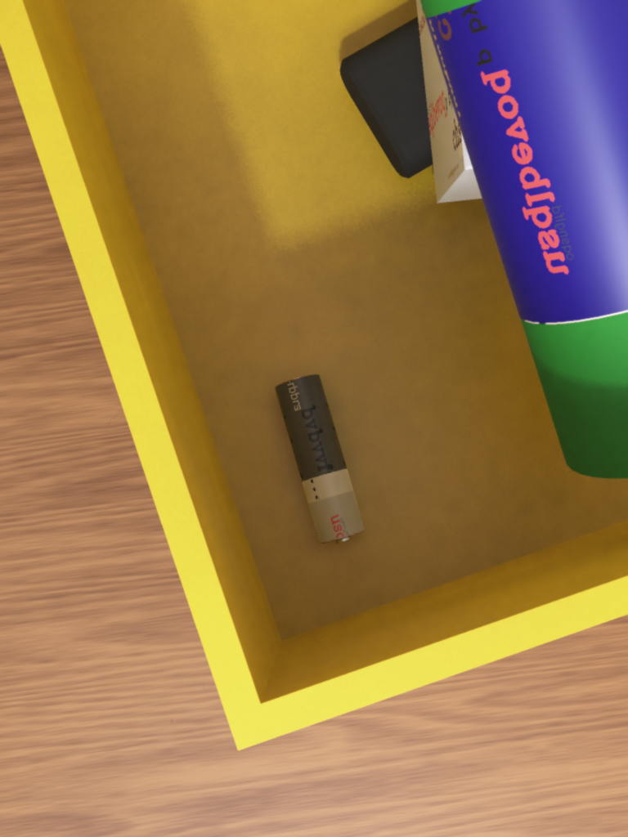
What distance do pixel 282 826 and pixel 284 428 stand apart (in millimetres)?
122

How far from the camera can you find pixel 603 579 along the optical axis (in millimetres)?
283

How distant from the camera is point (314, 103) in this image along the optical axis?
0.45m

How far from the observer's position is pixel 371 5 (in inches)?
17.95

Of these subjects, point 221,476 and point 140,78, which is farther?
point 140,78

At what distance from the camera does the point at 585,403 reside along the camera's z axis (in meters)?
0.34

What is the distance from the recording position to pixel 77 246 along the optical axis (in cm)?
28.1

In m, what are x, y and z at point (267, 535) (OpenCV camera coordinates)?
(-0.014, 0.036, 0.442)

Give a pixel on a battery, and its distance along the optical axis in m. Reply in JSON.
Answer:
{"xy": [320, 458], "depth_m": 0.430}

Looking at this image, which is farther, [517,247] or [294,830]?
[294,830]

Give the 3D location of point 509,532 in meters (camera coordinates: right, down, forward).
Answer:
(0.060, 0.035, 0.442)

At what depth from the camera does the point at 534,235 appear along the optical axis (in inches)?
12.92

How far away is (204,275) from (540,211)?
151mm

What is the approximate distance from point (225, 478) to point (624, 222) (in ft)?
0.54

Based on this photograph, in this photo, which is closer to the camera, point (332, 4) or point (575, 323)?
point (575, 323)

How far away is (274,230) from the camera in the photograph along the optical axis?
1.477 ft

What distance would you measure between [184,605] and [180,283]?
0.10 meters

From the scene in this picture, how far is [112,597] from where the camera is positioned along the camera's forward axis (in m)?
0.44
